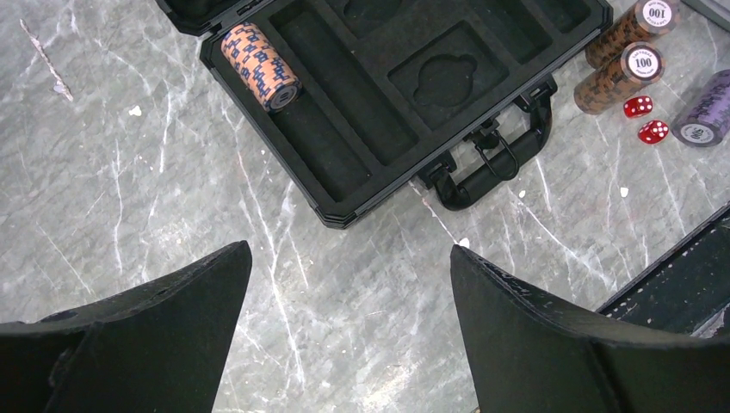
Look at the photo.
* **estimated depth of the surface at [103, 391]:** 2.6 inches
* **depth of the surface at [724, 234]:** 14.7 inches
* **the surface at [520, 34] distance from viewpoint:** 14.0 inches
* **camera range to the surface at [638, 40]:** 13.2 inches
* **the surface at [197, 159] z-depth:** 14.5 inches
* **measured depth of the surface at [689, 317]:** 14.2 inches
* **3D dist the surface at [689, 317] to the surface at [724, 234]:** 3.7 inches
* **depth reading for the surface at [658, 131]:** 14.5 inches
